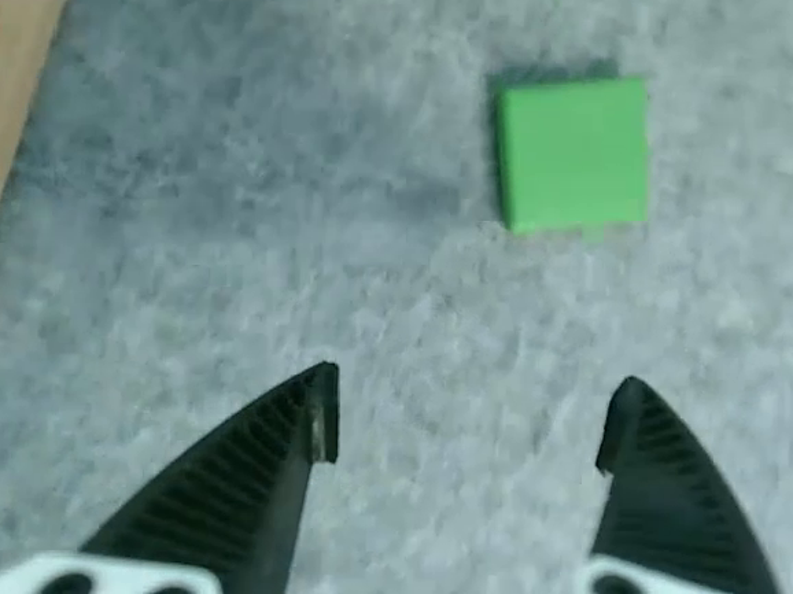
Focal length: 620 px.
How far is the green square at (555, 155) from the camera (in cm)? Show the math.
Physical size ≈ 3.7 cm
Edge pixels: (499, 159), (646, 150)
Size in the image = sqrt((646 - 499)^2 + (159 - 150)^2) = 147 px
Depth = focal length * physical size / size in the image = 620 * 3.7 / 147 = 15.6 cm
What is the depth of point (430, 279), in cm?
16.7
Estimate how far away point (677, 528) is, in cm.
8.2
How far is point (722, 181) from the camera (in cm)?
16.7
